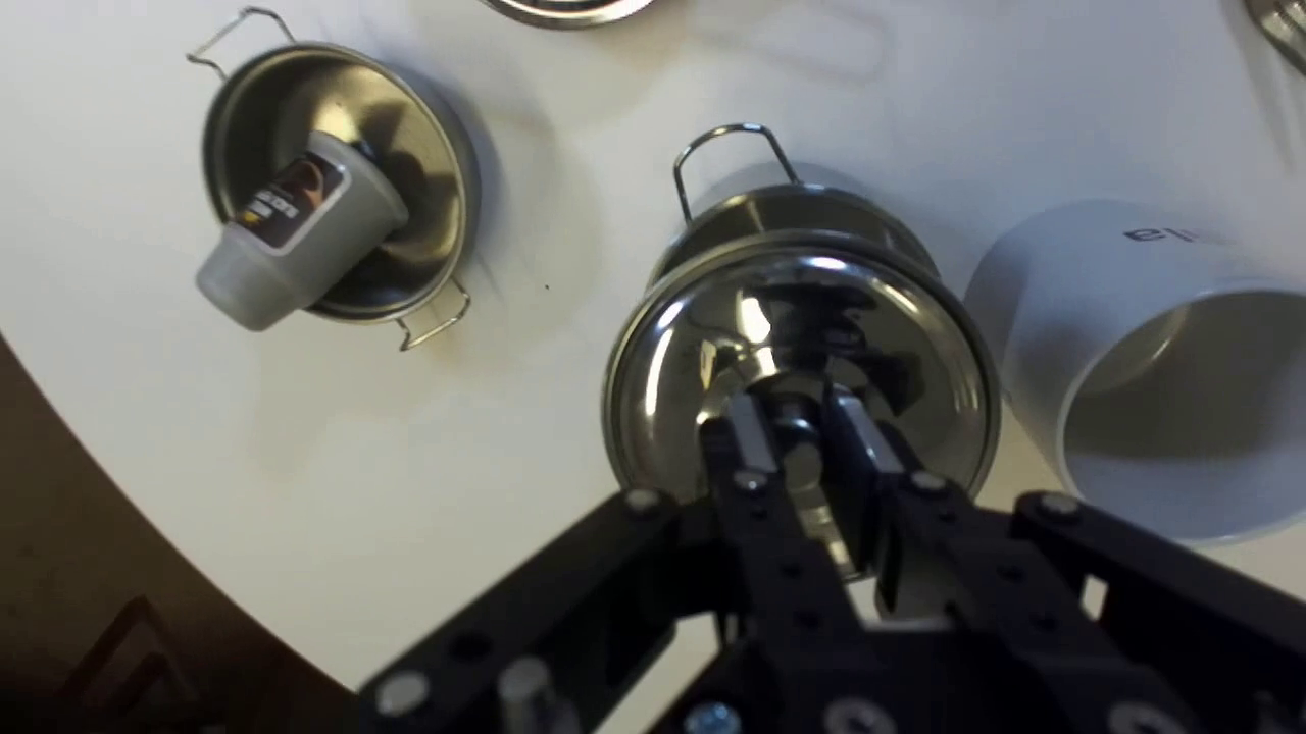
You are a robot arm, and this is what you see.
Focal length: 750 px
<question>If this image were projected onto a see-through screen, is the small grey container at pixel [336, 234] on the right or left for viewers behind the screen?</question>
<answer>right</answer>
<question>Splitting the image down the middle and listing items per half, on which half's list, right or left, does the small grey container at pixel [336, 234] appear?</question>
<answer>left</answer>
